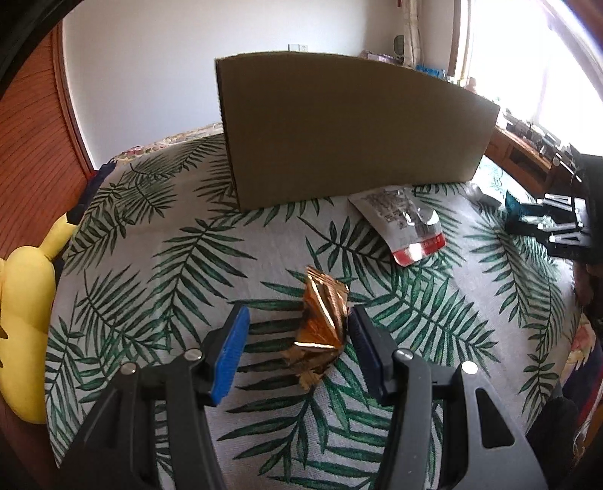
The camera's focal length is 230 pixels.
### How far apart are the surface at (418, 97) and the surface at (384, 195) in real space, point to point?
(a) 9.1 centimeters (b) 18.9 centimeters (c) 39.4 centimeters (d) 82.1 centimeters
a

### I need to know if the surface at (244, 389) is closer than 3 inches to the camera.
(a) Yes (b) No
b

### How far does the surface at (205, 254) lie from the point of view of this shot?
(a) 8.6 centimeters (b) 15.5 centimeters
b

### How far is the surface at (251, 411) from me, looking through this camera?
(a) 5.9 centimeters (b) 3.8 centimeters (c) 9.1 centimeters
c

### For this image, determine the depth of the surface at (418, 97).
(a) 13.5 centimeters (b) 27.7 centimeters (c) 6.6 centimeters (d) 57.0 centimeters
a

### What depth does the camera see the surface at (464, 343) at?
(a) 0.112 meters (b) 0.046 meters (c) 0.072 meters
a

